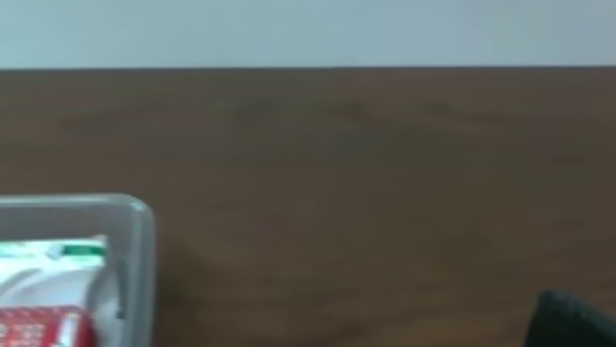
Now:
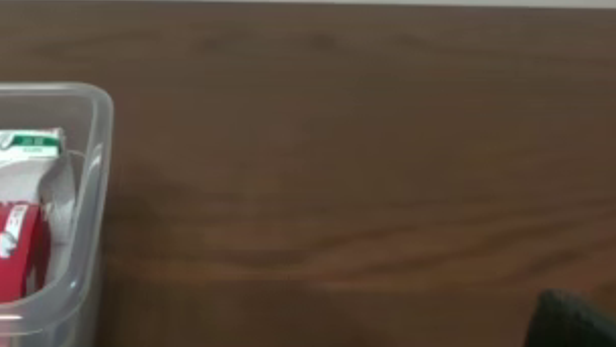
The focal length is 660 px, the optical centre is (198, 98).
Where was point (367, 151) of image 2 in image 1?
[391, 228]
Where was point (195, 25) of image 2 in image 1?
[222, 94]
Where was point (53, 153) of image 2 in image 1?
[99, 262]
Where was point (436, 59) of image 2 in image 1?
[456, 127]
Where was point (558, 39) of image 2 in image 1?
[575, 101]
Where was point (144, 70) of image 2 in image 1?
[175, 144]
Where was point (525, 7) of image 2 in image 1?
[543, 66]
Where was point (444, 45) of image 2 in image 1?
[464, 111]
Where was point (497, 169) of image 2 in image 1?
[517, 245]
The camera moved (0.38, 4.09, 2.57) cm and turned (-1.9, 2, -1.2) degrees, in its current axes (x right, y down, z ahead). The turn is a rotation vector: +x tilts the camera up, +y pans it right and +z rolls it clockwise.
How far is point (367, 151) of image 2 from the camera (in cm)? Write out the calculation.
In image 1: (391, 228)
Lens distortion: small
With the camera's turn undone = (391, 228) rotated by (1.9, -2, 1.2) degrees = (363, 208)
Shift in y = 208 − 151 = 57 px
Pixels from centre = 208 − 98 = 110 px
Depth = (focal length × move down − pixels from centre × move ahead) ÷ shift = (660 × 4.09 − 110 × 2.57) ÷ 57 = (2699.4 − 282.7) ÷ 57 = 2416.7 ÷ 57 = 42.4 cm
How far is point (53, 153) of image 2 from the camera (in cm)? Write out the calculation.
In image 1: (99, 262)
Lens distortion: small
With the camera's turn undone = (99, 262) rotated by (1.9, -2, 1.2) degrees = (73, 238)
Shift in y = 238 − 153 = 85 px
Pixels from centre = 238 − 98 = 140 px
Depth = (focal length × move down − pixels from centre × move ahead) ÷ shift = (660 × 4.09 − 140 × 2.57) ÷ 85 = (2699.4 − 359.8) ÷ 85 = 2339.6 ÷ 85 = 27.5 cm
